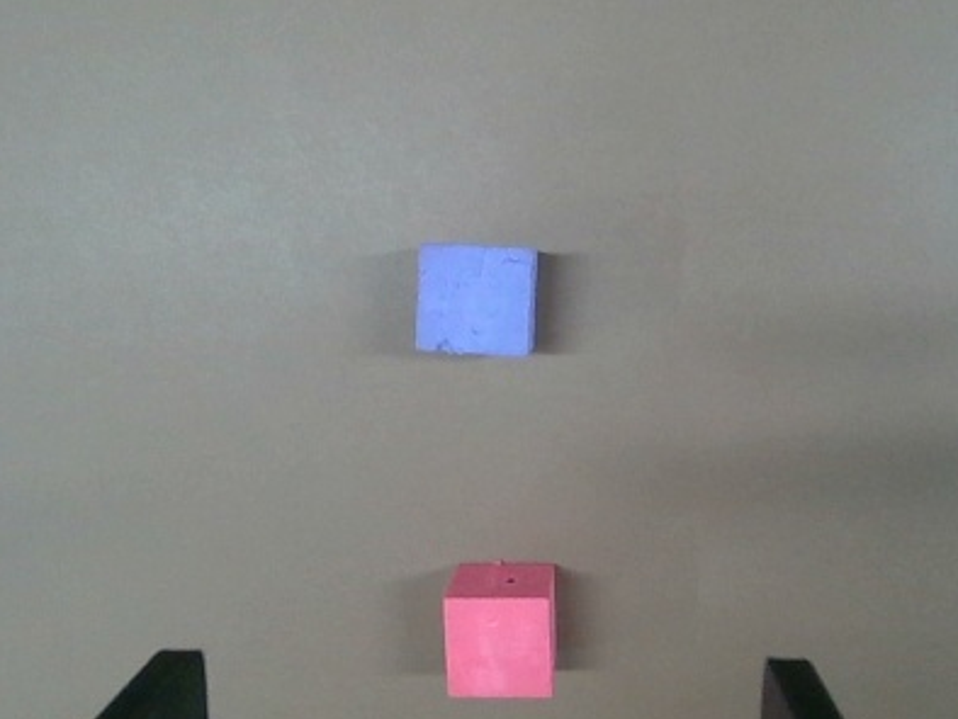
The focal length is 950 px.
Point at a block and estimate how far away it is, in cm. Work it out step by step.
Position in the image: (502, 642)
Edge pixels: (499, 562), (499, 695)
Span in pixels = 695 - 562 = 133 px
True span ~ 7.8 cm
Distance = focal length * true span / span in pixels = 950 * 7.8 / 133 = 55.7 cm
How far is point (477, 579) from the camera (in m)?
0.560
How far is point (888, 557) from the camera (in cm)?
57.4
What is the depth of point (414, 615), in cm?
59.2
